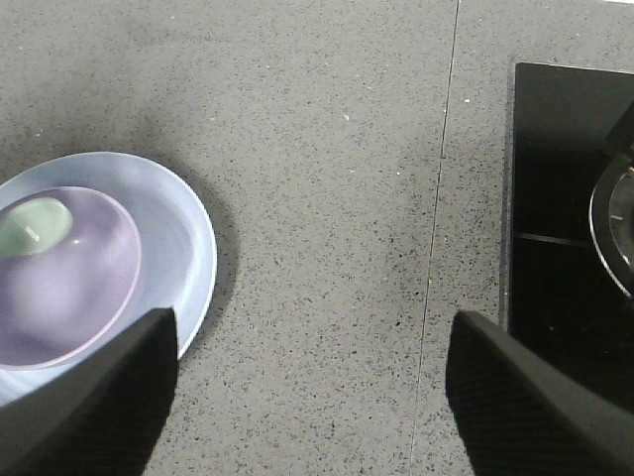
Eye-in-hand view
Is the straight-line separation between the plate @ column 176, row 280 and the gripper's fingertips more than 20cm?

yes

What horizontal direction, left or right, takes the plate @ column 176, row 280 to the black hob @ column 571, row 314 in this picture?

right

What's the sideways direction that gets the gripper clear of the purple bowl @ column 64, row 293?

right

